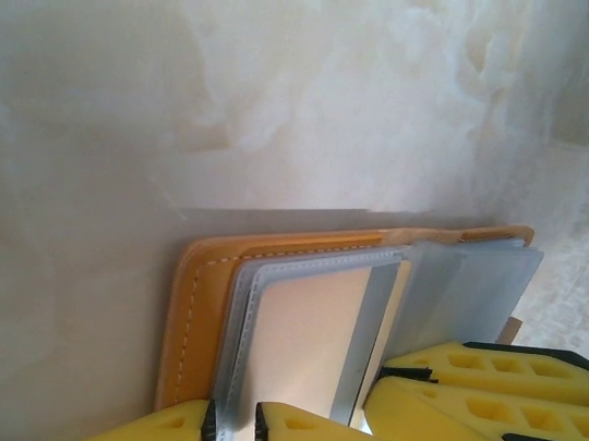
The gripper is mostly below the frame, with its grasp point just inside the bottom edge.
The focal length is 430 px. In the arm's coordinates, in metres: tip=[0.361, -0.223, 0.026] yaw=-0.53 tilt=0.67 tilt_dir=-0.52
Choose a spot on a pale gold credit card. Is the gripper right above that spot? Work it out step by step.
Pale gold credit card: pixel (311, 338)
Going straight down, the gripper lands at: (232, 417)
Gap right in the picture ≈ 0.022 m
Gap up in the picture ≈ 0.012 m
Picture right, in the arm's axes = (cos(yaw), sin(yaw)) = (cos(-0.53), sin(-0.53)) = (0.863, -0.506)
Picture up, in the arm's axes = (-sin(yaw), cos(yaw)) = (0.506, 0.863)
Move = gap right * picture right + gap up * picture up = 0.022 * (0.863, -0.506) + 0.012 * (0.506, 0.863) = (0.025, -0.001) m
Goal = tip + move = (0.361, -0.223) + (0.025, -0.001) = (0.386, -0.224) m
Distance to move = sqrt(0.025^2 + (-0.001)^2) = 0.025 m
Lined up (within 0.02 m)? 0.025 >= 0.02, so no
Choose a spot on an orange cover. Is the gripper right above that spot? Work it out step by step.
Orange cover: pixel (191, 316)
Going straight down, the gripper lands at: (232, 417)
Gap right in the picture ≈ -0.008 m
Gap up in the picture ≈ 0.028 m
Picture right, in the arm's axes = (cos(yaw), sin(yaw)) = (cos(-0.53), sin(-0.53)) = (0.863, -0.506)
Picture up, in the arm's axes = (-sin(yaw), cos(yaw)) = (0.506, 0.863)
Move = gap right * picture right + gap up * picture up = -0.008 * (0.863, -0.506) + 0.028 * (0.506, 0.863) = (0.007, 0.028) m
Goal = tip + move = (0.361, -0.223) + (0.007, 0.028) = (0.368, -0.195) m
Distance to move = sqrt(0.007^2 + 0.028^2) = 0.029 m
Lined up (within 0.02 m)? 0.029 >= 0.02, so no
